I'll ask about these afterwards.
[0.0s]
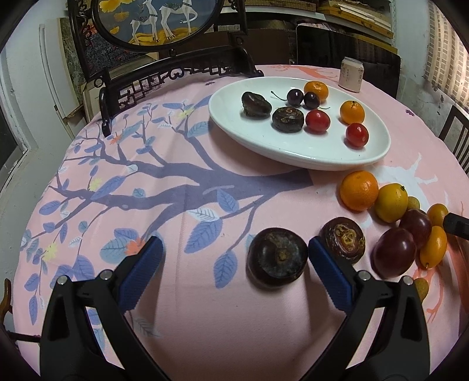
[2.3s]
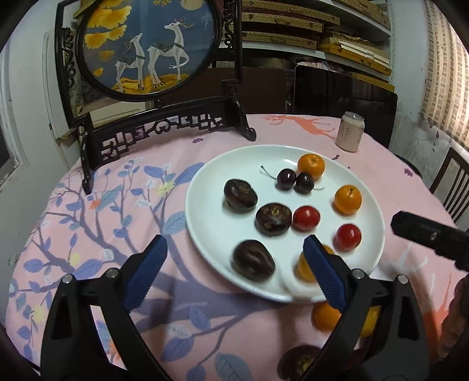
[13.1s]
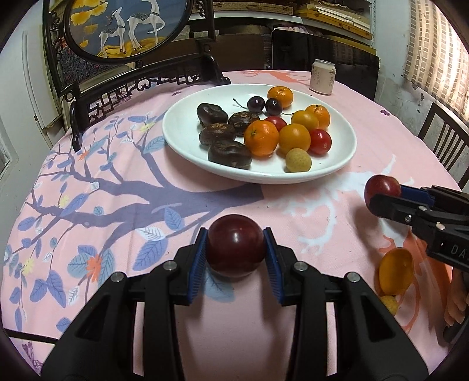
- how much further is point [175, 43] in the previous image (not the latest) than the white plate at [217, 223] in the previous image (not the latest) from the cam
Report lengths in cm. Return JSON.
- {"estimate_cm": 6.0}
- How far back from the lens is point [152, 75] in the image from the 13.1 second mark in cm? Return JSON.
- {"estimate_cm": 33.3}
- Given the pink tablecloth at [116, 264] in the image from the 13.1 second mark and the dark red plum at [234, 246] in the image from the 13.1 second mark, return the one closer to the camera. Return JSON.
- {"estimate": "dark red plum"}
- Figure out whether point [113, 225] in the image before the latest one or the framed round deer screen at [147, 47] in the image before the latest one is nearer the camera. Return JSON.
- {"estimate": "point [113, 225] in the image before the latest one"}
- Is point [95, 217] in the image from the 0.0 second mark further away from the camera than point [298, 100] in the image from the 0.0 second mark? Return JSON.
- {"estimate": false}
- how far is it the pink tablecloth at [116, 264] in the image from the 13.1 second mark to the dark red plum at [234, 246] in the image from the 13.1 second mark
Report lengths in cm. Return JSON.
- {"estimate_cm": 10.8}
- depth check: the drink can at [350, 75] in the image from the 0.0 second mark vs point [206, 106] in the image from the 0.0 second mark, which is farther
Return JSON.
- {"estimate": "drink can at [350, 75] in the image from the 0.0 second mark"}
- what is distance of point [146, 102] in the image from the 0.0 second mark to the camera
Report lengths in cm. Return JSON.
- {"estimate_cm": 34.5}
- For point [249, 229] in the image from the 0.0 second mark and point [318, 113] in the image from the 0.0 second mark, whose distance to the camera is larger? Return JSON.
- {"estimate": "point [318, 113] in the image from the 0.0 second mark"}
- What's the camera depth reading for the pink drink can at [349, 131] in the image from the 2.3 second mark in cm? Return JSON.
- {"estimate_cm": 35.1}
